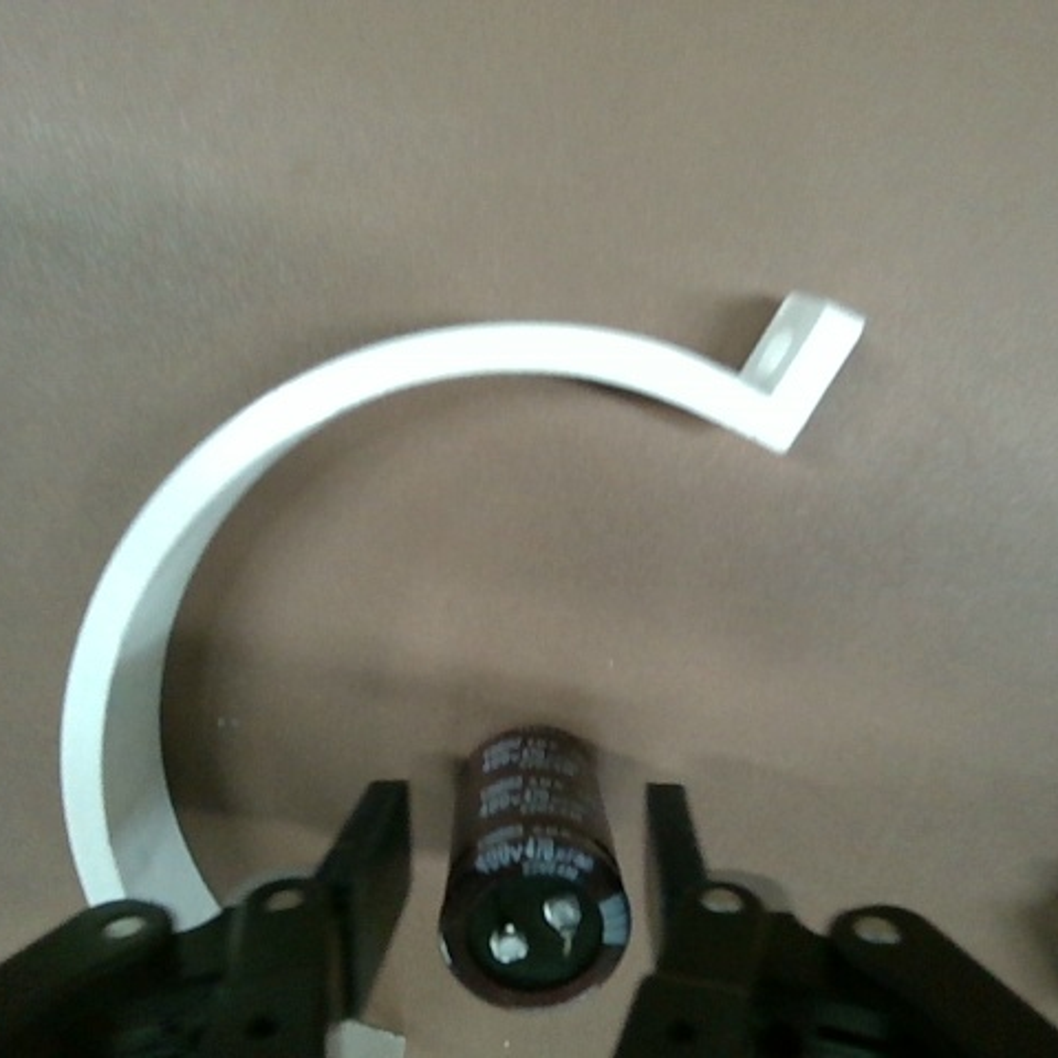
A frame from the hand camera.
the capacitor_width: 2.6 cm
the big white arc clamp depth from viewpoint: 13.3 cm
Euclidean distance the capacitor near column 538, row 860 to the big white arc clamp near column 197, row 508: 7.5 cm
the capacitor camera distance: 12.6 cm
